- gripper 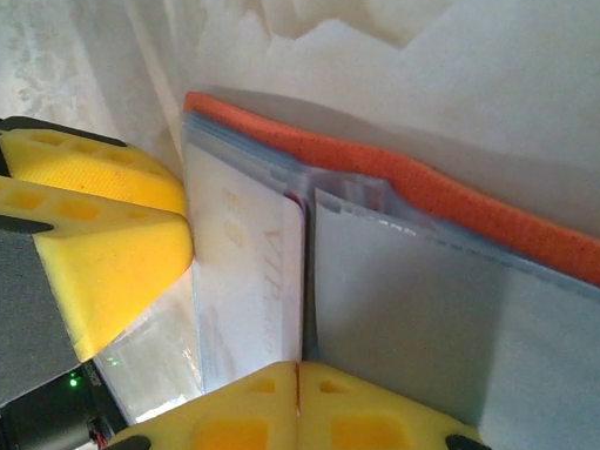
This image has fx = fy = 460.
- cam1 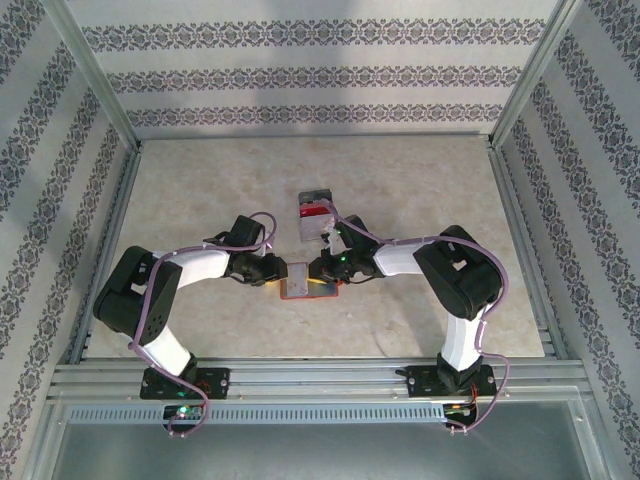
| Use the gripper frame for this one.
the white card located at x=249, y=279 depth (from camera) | 4.1 inches |
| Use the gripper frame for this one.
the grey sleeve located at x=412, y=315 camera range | 2.8 inches |
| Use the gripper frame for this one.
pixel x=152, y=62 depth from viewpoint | 5.6 inches |
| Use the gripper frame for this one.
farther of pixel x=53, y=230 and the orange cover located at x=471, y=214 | pixel x=53, y=230 |
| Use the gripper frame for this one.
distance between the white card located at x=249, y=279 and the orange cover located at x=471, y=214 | 2.1 inches |
